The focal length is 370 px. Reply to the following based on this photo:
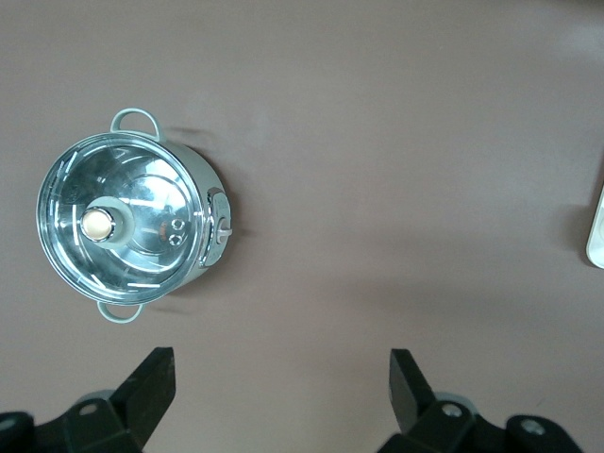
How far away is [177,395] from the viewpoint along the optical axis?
678mm

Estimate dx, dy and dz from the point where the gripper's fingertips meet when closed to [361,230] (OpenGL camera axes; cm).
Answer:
(10.7, 6.2, -45.9)

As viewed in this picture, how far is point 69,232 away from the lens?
535 mm

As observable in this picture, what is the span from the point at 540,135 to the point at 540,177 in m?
0.07

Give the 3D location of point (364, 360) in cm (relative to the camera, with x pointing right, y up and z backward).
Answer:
(10.6, -23.1, -64.7)

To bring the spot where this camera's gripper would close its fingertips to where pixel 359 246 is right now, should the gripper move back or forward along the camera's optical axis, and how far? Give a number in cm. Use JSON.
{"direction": "forward", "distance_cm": 46.2}

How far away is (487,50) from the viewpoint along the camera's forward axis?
57.9cm

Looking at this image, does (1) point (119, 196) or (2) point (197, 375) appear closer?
(1) point (119, 196)

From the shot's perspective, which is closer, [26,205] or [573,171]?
[573,171]

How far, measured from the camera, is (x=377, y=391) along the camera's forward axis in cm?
65.2

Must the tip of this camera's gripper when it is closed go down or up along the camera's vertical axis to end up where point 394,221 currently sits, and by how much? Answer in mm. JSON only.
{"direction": "up", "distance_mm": 78}

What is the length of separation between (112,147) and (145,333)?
0.35 meters

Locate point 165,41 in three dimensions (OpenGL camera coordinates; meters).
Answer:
(-0.234, 0.317, -0.610)

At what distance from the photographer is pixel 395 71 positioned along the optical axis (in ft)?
1.94

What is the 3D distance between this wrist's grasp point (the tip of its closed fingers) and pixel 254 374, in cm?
54.4

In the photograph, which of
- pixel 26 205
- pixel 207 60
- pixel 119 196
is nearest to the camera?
pixel 119 196

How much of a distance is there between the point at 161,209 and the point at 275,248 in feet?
0.64

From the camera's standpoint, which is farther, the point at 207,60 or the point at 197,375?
the point at 197,375

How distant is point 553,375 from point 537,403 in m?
0.06

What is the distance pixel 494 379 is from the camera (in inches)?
25.01

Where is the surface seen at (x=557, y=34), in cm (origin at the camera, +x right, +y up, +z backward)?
(39.6, 30.8, -57.0)

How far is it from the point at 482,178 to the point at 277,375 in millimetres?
492

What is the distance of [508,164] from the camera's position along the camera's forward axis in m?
0.60

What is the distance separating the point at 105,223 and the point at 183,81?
0.30 metres

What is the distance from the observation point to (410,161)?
60.6 centimetres

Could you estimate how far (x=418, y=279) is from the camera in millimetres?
625

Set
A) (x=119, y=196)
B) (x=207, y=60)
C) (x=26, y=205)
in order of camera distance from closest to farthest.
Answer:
(x=119, y=196) → (x=207, y=60) → (x=26, y=205)
